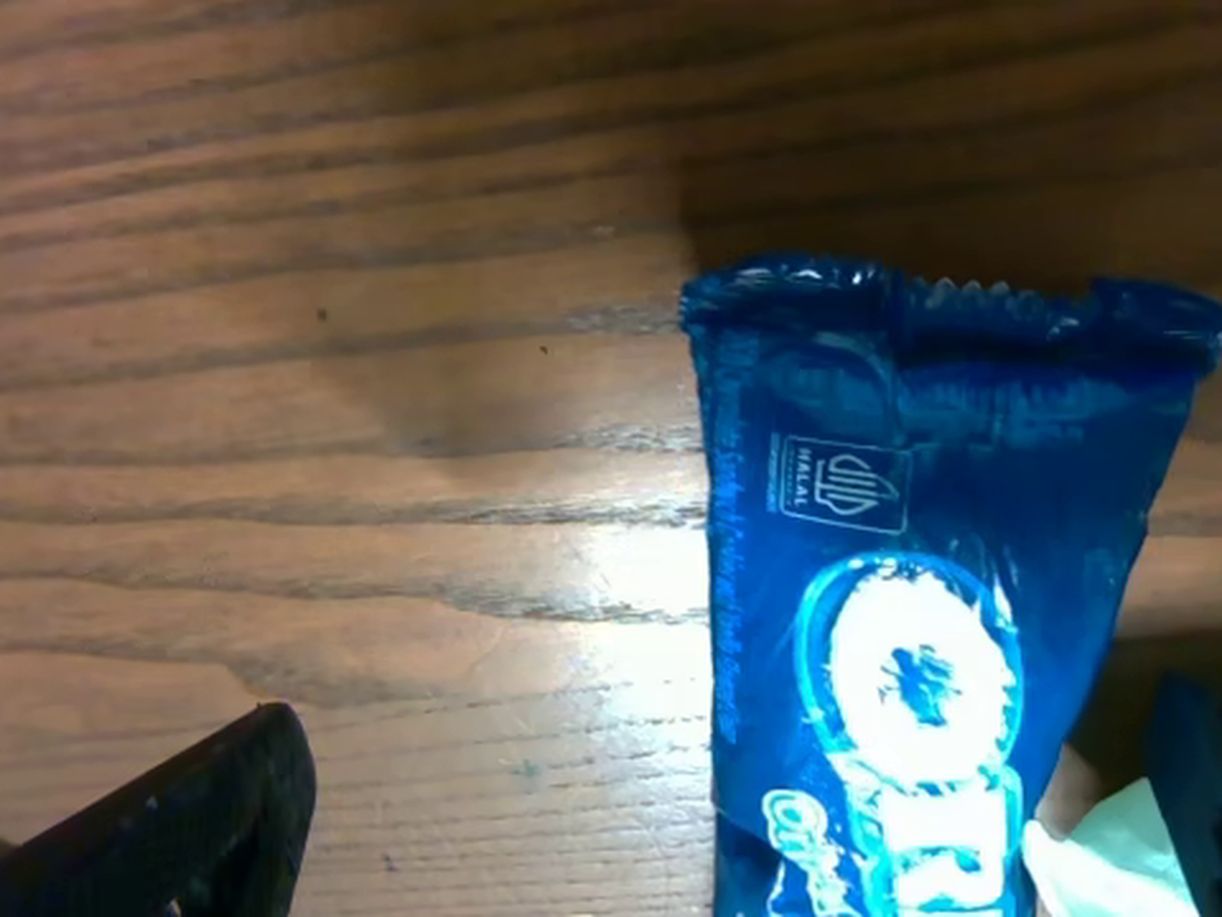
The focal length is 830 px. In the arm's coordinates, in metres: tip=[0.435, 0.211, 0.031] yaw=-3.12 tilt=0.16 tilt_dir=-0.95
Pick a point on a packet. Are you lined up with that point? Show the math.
Packet: pixel (922, 635)
Where the gripper would land: (719, 671)
Offset right in the image ~ 0.025 m
Offset up in the image ~ 0.011 m
Image right, in the arm's axes = (cos(yaw), sin(yaw)) = (cos(-3.12), sin(-3.12)) = (-1.000, -0.022)
Image up, in the arm's axes = (-sin(yaw), cos(yaw)) = (0.022, -1.000)
Move = offset right * image right + offset up * image up = 0.025 * (-1.000, -0.022) + 0.011 * (0.022, -1.000) = (-0.025, -0.012) m
New position = tip + move = (0.435, 0.211) + (-0.025, -0.012) = (0.410, 0.199) m
Length of the move = sqrt((-0.025)**2 + (-0.012)**2) = 0.028 m
Lined up (within 0.02 m)? 0.028 >= 0.02, so no
